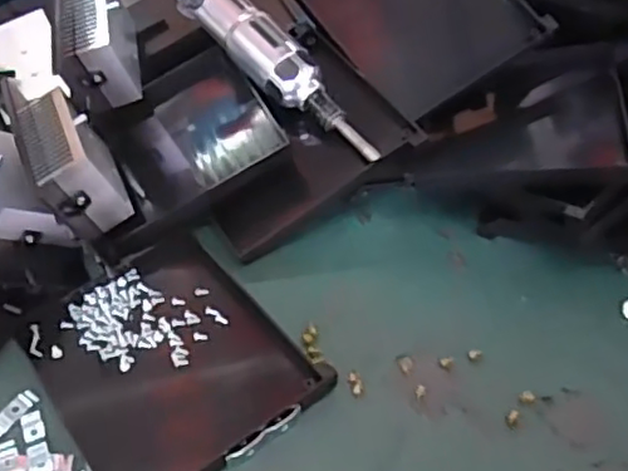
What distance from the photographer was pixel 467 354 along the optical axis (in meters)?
0.441

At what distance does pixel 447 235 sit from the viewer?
1.666 ft

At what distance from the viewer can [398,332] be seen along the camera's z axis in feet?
1.472

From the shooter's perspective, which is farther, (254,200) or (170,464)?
(254,200)

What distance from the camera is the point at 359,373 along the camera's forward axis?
430 mm

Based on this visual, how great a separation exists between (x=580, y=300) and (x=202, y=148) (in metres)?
0.327

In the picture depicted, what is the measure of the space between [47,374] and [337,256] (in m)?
0.196

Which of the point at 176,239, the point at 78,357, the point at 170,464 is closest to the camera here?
the point at 170,464

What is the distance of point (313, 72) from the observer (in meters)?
0.507

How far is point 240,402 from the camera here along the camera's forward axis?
1.323 ft

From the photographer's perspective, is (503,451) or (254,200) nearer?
(503,451)

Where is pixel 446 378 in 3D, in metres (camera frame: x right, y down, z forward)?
(0.075, 0.081, 0.431)

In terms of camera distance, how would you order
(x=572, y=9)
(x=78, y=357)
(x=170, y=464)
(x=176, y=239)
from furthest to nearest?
(x=572, y=9) > (x=176, y=239) > (x=78, y=357) > (x=170, y=464)

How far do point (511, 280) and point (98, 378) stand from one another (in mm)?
265

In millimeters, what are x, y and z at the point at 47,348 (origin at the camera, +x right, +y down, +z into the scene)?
(-160, 68, 431)

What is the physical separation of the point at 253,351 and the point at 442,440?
4.49 inches

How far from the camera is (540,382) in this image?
0.434m

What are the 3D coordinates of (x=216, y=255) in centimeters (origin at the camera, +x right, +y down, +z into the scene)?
(-6.3, 1.3, 47.2)

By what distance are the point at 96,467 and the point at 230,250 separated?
0.159m

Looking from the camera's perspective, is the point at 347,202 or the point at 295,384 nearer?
the point at 295,384

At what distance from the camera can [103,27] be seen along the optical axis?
0.509 metres

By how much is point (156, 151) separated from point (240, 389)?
0.829ft

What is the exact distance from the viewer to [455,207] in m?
0.520
